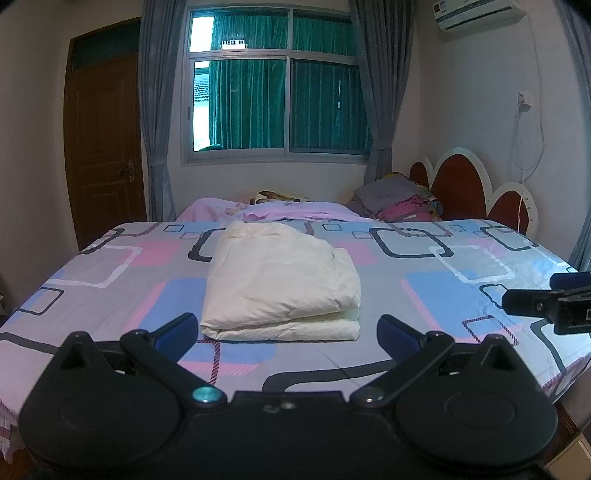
Query: what is distance of the cream padded garment seen at 281,284 to the camera
Give it in metres. Leave out the unit.
Result: 0.44
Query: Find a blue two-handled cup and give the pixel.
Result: Not visible.
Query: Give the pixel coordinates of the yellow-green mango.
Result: Not visible.
Query: The patterned bed sheet seen at 436,295 and the point at 376,206: which is further from the camera?
Result: point at 376,206
Query: Where in the image do you see the red headboard, and how far from the camera (in metres)?
Result: 465,188, 1.59 metres
